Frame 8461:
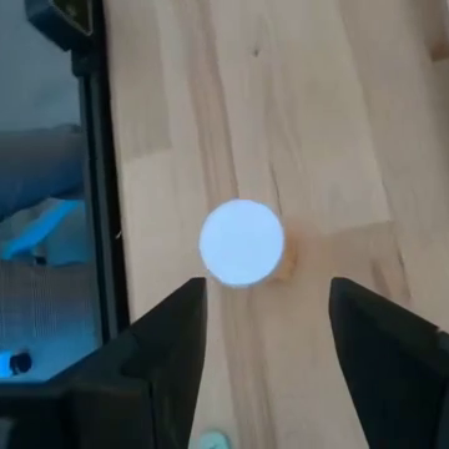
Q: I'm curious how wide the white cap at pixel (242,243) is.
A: ~47 mm
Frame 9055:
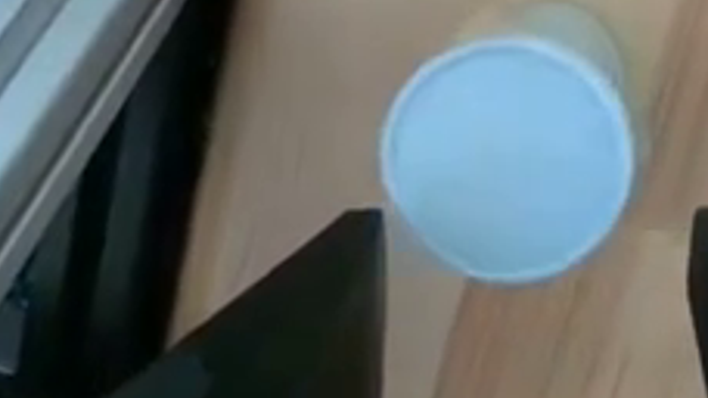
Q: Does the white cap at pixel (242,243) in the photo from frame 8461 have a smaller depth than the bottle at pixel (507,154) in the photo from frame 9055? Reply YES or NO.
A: NO
